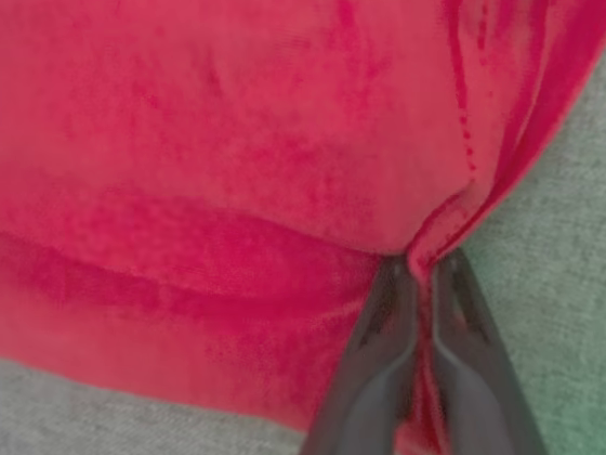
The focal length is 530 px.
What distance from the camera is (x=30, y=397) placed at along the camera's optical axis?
0.13 meters

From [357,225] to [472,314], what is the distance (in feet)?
0.08

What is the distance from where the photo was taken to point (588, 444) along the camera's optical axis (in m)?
0.09

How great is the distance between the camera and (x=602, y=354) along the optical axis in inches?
3.27

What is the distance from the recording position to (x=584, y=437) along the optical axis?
3.39 inches

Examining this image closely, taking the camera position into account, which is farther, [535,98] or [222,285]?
[222,285]

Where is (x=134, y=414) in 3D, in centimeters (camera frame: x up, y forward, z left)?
(-3.8, 12.3, 3.4)

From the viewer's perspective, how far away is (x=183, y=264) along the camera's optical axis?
107 mm

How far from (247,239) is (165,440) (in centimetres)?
5.0

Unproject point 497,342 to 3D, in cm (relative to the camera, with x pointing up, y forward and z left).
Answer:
(-1.6, 7.2, -2.7)

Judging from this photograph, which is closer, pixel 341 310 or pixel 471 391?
pixel 471 391

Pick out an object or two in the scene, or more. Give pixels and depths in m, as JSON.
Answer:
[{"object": "garment", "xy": [96, 52], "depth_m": 0.104}]

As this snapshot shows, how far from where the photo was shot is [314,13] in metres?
0.09

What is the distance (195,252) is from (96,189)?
0.075 feet

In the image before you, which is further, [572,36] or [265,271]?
[265,271]

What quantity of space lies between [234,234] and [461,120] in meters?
0.05

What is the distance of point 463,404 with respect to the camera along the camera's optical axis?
0.07m

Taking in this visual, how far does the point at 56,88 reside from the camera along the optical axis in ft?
0.35
